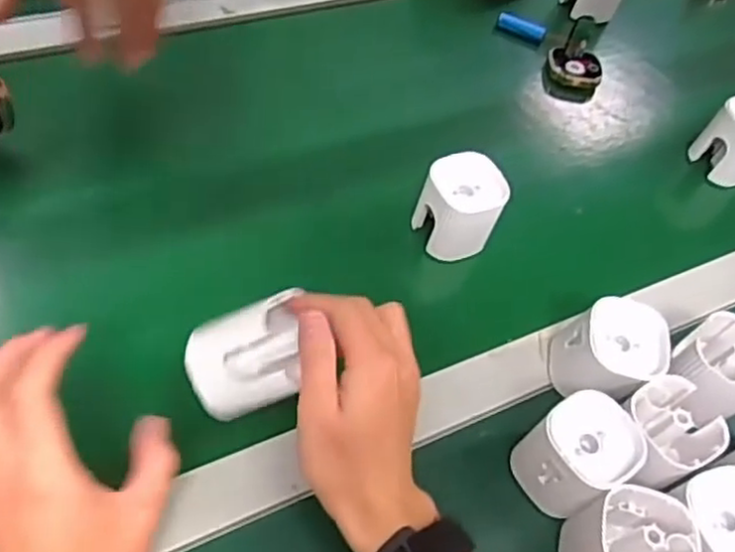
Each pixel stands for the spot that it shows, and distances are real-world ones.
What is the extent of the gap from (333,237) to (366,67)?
17.6 centimetres

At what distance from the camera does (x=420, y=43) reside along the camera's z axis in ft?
2.379

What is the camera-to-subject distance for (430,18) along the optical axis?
75.3cm

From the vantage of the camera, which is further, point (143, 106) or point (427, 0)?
point (427, 0)

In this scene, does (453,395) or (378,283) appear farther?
(378,283)

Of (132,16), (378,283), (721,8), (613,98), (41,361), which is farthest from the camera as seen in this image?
(721,8)

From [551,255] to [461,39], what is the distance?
0.951 ft

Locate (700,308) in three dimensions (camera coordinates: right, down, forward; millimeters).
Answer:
(267, 26, 567)

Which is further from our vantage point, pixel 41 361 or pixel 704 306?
pixel 704 306

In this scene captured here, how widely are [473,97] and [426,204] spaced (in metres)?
0.204

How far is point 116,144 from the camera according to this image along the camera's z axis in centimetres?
66.1

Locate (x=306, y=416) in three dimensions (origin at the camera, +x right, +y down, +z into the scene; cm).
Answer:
(-3.3, 7.4, 36.6)

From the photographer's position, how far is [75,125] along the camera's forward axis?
0.641 meters

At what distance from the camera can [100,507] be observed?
1.057 ft

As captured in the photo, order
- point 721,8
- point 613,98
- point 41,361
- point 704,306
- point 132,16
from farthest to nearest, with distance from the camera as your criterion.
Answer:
point 721,8 → point 613,98 → point 704,306 → point 132,16 → point 41,361

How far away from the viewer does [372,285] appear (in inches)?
25.57

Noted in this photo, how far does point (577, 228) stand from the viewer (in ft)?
1.964

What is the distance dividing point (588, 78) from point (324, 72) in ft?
0.888

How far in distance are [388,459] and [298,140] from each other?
0.411 m

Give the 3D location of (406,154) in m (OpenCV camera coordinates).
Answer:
(0.037, -0.118, 0.677)

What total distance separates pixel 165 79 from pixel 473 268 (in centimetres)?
35.2

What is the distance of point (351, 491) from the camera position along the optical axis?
365mm

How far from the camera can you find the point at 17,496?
31.2 cm
